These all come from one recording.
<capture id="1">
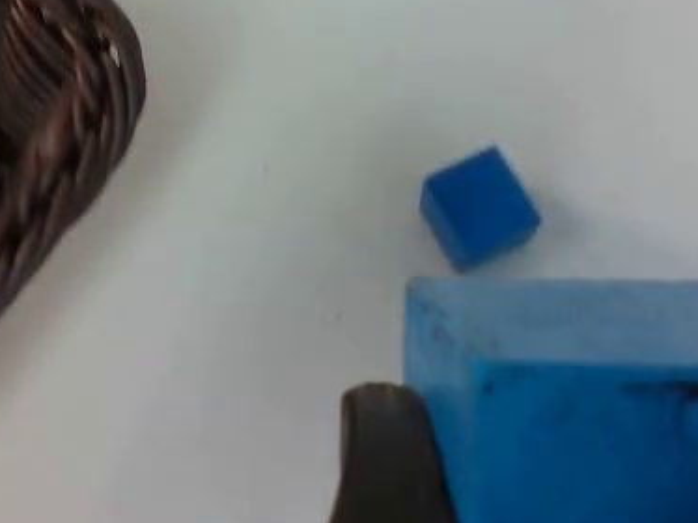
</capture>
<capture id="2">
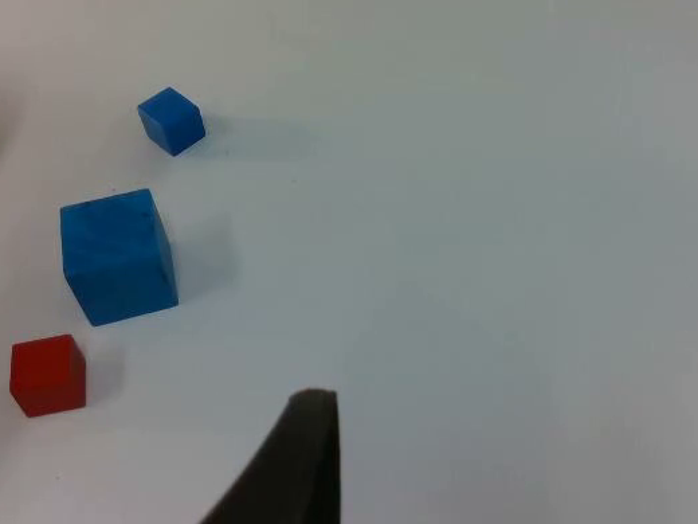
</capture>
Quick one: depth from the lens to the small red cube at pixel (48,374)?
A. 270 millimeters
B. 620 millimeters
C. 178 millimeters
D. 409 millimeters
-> D. 409 millimeters
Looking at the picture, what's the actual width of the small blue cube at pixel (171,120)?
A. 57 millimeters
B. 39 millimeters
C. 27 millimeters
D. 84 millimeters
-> B. 39 millimeters
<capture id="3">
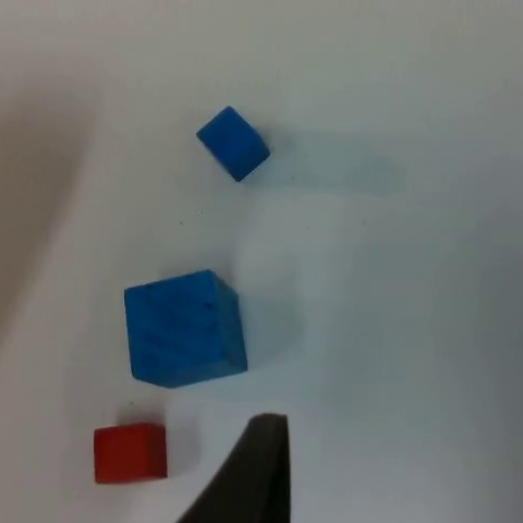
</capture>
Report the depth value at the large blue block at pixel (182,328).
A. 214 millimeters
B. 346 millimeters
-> B. 346 millimeters
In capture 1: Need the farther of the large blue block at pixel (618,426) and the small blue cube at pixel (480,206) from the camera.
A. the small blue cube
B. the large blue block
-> A. the small blue cube
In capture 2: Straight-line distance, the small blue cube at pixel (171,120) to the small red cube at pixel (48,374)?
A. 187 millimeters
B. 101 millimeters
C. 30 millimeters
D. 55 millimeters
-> A. 187 millimeters
